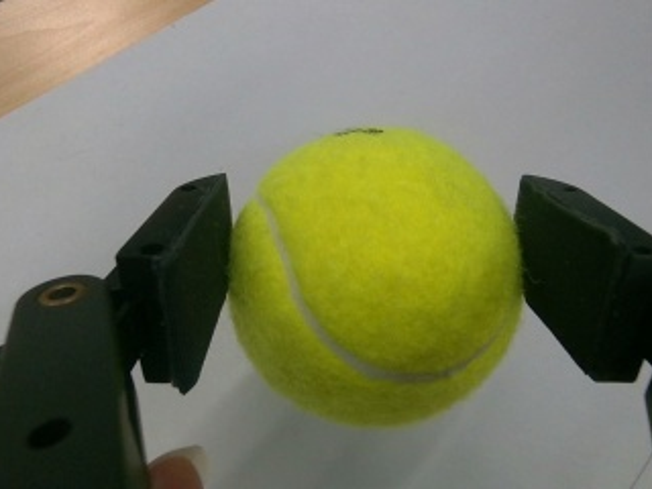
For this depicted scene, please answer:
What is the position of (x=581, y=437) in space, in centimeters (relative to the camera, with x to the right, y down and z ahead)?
(9.8, 7.4, 16.4)

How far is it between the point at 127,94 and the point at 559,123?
0.219m

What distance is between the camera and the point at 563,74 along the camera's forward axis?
0.238 metres

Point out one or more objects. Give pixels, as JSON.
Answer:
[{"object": "tennis ball", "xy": [375, 276]}]

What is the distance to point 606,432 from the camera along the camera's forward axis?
165mm

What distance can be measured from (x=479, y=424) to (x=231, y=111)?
0.177m

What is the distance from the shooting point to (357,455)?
0.159 metres

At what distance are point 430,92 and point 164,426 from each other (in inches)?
7.68

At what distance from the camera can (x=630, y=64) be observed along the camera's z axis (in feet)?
0.801

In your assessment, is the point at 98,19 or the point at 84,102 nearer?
the point at 84,102

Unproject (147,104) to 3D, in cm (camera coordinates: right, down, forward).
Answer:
(-8.6, -6.8, 21.8)

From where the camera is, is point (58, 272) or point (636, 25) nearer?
point (58, 272)

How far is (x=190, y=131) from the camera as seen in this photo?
0.212 metres

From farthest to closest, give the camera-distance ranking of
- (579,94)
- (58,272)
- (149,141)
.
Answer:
(579,94) > (149,141) > (58,272)

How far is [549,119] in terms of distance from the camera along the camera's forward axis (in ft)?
0.738

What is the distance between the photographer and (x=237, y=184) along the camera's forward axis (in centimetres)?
20.1

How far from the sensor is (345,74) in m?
0.229

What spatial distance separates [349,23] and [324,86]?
48 millimetres
